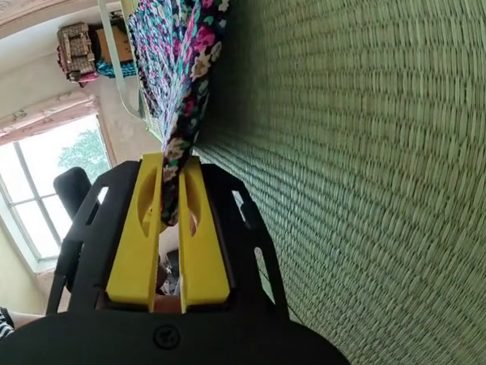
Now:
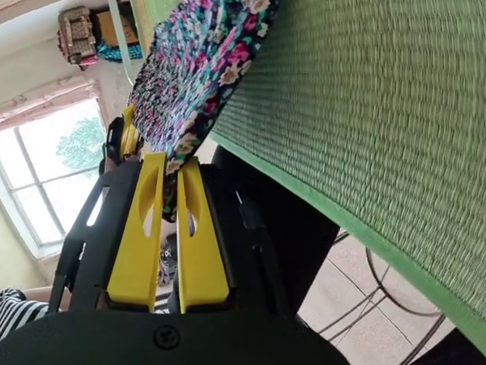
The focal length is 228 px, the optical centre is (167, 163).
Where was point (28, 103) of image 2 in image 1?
[28, 118]
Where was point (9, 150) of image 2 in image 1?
[9, 164]
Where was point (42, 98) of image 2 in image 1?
[42, 114]
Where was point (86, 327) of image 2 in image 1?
on the gripper
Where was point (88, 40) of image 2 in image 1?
[87, 57]
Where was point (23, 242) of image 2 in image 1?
[22, 256]
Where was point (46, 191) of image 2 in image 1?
[46, 206]
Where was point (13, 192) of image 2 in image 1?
[12, 207]
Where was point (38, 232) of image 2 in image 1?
[37, 247]
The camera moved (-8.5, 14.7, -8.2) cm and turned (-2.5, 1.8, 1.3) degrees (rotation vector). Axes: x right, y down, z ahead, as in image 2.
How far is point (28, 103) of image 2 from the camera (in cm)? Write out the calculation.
Match in image 1: (28, 118)
Lens distortion: too large to triangulate
Estimated depth ≈ 270.1 cm
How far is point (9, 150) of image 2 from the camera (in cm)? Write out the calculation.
Match in image 1: (9, 164)
Lens distortion: too large to triangulate
Estimated depth ≈ 310.5 cm
